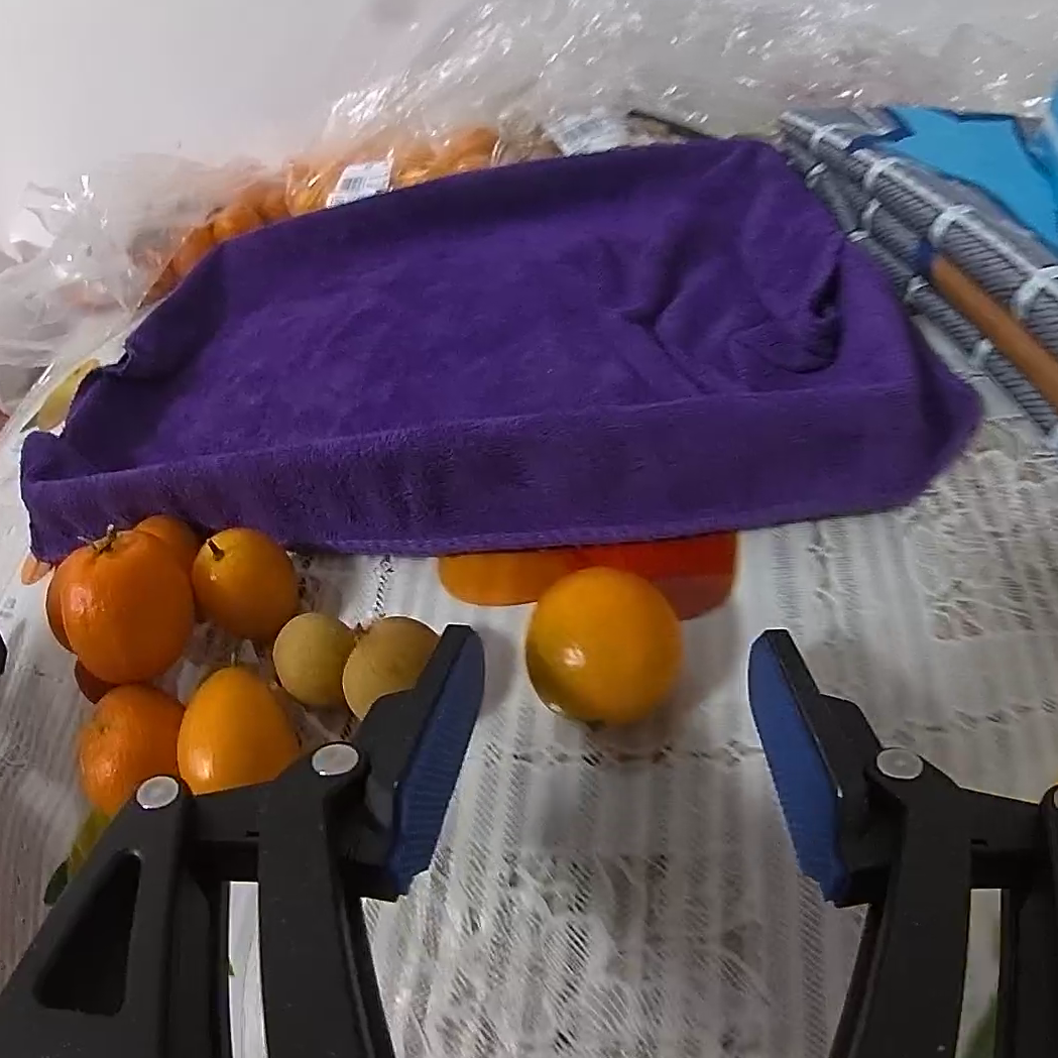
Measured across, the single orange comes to 3.4 cm.
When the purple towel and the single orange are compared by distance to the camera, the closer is the single orange.
